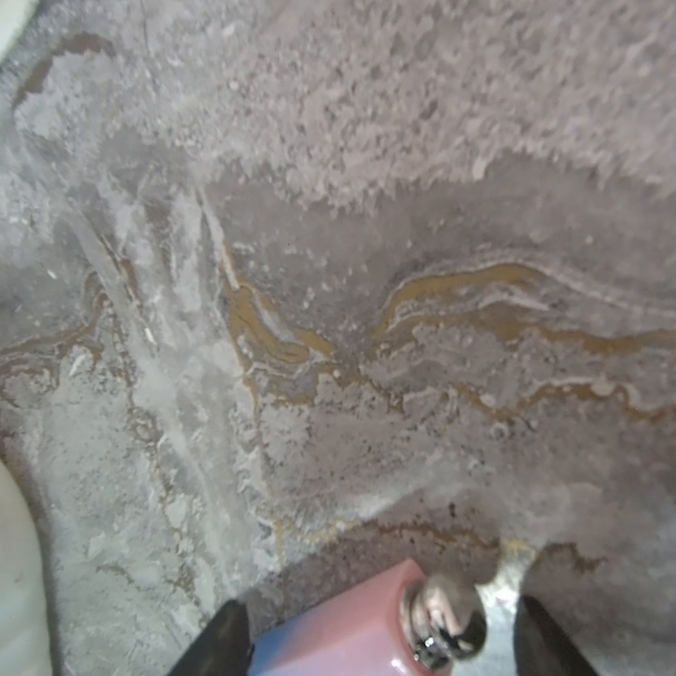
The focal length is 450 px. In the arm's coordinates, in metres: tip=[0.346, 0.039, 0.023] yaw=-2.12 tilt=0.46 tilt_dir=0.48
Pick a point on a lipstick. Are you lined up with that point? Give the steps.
Lipstick: at (356, 656)
Where the gripper would land: (386, 626)
Error right in the picture ≈ -0.003 m
Error up in the picture ≈ -0.002 m
Picture right, in the arm's axes = (cos(yaw), sin(yaw)) = (cos(-2.12), sin(-2.12)) = (-0.522, -0.853)
Picture up, in the arm's axes = (-sin(yaw), cos(yaw)) = (0.853, -0.522)
Move = error right × picture right + error up × picture up = -0.003 × (-0.522, -0.853) + (-0.002) × (0.853, -0.522) = (0.000, 0.004) m
Target = tip + move = (0.346, 0.039) + (0.000, 0.004) = (0.346, 0.043) m
Distance to move = √(0.000² + 0.004²) = 0.004 m
Lined up (within 0.02 m)? 0.004 < 0.02, so yes
